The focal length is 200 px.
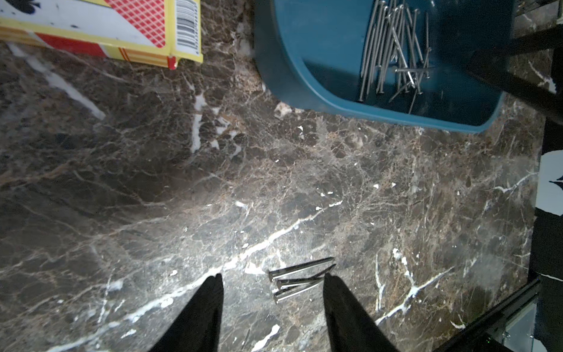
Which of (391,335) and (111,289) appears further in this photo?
(391,335)

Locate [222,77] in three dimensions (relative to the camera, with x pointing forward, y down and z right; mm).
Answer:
(146, -68, -44)

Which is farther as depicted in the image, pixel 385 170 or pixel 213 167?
pixel 385 170

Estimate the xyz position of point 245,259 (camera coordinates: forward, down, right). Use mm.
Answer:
(169, 65, -31)

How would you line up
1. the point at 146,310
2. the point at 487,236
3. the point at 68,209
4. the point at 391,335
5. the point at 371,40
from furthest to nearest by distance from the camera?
the point at 487,236 > the point at 391,335 > the point at 371,40 > the point at 146,310 > the point at 68,209

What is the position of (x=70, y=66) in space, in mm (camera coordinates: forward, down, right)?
(108, -58, -120)

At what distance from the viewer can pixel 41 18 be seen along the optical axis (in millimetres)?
89

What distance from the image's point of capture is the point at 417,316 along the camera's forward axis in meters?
0.295

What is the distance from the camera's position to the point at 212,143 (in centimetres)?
14.8

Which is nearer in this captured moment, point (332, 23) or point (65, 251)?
point (65, 251)

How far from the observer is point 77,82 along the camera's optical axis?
0.111 meters

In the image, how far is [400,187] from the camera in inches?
9.86

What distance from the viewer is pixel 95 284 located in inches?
4.92

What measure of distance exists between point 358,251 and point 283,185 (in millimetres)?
121

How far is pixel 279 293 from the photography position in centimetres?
18.8

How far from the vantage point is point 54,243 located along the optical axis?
114mm

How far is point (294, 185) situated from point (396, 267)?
184 mm

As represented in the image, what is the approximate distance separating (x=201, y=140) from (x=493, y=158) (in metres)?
0.460

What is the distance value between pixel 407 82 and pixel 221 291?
261 millimetres

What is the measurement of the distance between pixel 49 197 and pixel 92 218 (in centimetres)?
2.3

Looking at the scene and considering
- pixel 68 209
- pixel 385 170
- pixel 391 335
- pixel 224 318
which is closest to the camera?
pixel 68 209

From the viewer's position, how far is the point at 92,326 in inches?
4.99

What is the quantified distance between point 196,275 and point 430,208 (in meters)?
0.298
